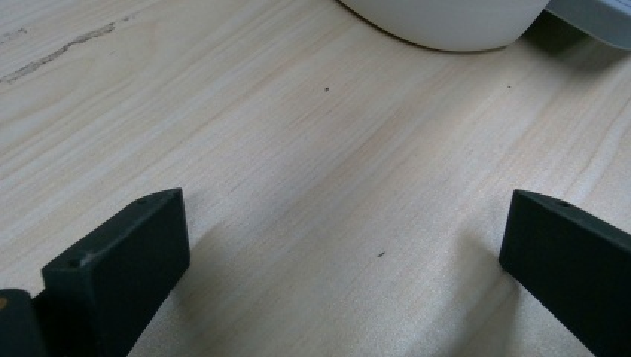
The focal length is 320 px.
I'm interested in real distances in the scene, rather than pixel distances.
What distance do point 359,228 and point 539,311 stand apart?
0.06 m

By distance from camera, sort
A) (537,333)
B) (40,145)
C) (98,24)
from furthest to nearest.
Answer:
(98,24) → (40,145) → (537,333)

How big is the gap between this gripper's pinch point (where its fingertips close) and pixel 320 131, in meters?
0.03

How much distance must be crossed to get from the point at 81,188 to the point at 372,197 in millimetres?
97

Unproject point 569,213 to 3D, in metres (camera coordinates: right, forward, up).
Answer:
(0.056, 0.070, -0.008)

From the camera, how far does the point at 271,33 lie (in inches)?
5.53

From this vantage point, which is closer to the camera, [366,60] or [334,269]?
[334,269]

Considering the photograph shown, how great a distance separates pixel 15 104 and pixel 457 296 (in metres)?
0.17

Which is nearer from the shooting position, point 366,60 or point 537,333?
point 537,333

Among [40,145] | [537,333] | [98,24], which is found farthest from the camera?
[98,24]

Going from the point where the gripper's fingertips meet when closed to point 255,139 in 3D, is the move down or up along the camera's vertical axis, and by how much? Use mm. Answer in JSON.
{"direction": "up", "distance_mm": 21}

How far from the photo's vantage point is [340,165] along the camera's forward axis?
11.0cm

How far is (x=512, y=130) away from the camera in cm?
11.8

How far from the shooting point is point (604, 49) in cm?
13.7

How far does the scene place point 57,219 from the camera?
0.10m

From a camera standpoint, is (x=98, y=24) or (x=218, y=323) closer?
(x=218, y=323)

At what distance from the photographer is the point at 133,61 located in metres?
0.13

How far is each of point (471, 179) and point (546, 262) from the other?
40 millimetres

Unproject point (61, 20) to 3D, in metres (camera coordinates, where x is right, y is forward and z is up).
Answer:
(-0.114, 0.144, 0.071)

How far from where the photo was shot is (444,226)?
10.1 cm

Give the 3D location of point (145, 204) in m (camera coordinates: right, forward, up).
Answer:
(-0.037, 0.071, -0.006)

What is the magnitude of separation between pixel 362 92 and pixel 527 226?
73 mm

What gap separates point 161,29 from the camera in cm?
14.2

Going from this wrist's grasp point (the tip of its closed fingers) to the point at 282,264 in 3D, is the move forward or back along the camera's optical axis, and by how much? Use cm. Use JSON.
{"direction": "back", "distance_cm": 1.7}

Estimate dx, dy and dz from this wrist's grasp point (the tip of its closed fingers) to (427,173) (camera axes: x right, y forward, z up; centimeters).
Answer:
(2.8, -0.3, 0.8)

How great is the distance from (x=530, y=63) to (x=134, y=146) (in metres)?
0.16

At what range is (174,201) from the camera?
7.5 centimetres
